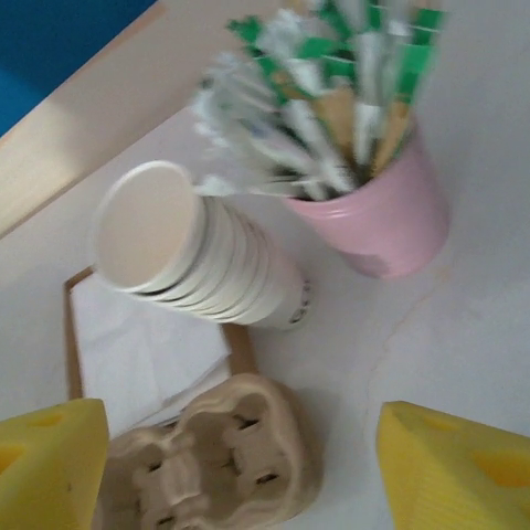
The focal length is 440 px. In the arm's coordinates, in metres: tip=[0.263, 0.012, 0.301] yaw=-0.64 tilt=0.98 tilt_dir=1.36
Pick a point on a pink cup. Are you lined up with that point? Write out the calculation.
Pink cup: at (389, 226)
Going straight down, the gripper lands at: (446, 436)
Gap right in the image ~ -0.002 m
Gap up in the image ~ 0.135 m
Image right, in the arm's axes = (cos(yaw), sin(yaw)) = (cos(-0.64), sin(-0.64)) = (0.802, -0.597)
Image up, in the arm's axes = (-sin(yaw), cos(yaw)) = (0.597, 0.802)
Move = gap right * image right + gap up * image up = -0.002 * (0.802, -0.597) + 0.135 * (0.597, 0.802) = (0.079, 0.109) m
New position = tip + move = (0.263, 0.012) + (0.079, 0.109) = (0.342, 0.121) m
Length of the move = sqrt(0.079**2 + 0.109**2) = 0.135 m
Lined up (within 0.02 m)? 0.135 >= 0.02, so no
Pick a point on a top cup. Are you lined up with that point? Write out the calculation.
Top cup: at (148, 226)
Going straight down, the gripper lands at: (446, 436)
Gap right in the image ~ -0.138 m
Gap up in the image ~ 0.129 m
Image right, in the arm's axes = (cos(yaw), sin(yaw)) = (cos(-0.64), sin(-0.64)) = (0.802, -0.597)
Image up, in the arm's axes = (-sin(yaw), cos(yaw)) = (0.597, 0.802)
Move = gap right * image right + gap up * image up = -0.138 * (0.802, -0.597) + 0.129 * (0.597, 0.802) = (-0.034, 0.186) m
New position = tip + move = (0.263, 0.012) + (-0.034, 0.186) = (0.229, 0.198) m
Length of the move = sqrt((-0.034)**2 + 0.186**2) = 0.189 m
Lined up (within 0.02 m)? 0.189 >= 0.02, so no
